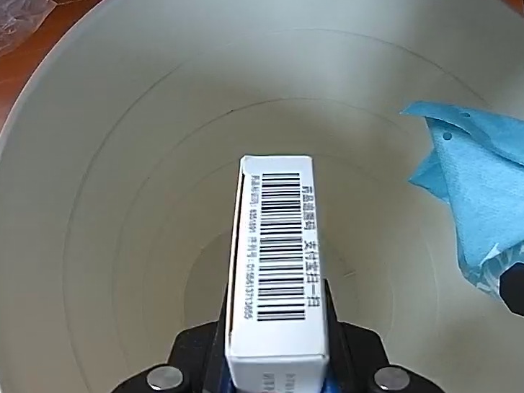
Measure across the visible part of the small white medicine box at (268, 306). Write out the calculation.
Actual size: about 1.7 cm
Edges: (225, 306), (326, 306)
Size in the image = 326 - 225 = 101 px
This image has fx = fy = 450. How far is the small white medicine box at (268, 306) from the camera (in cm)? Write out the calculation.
Distance = focal length * actual size / size in the image = 450 * 1.7 / 101 = 7.6 cm
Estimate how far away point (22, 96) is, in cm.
12.9
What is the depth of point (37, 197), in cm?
13.7
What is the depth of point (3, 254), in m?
0.116
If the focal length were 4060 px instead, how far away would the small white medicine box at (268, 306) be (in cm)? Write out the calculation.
Distance = focal length * actual size / size in the image = 4060 * 1.7 / 101 = 68.3 cm
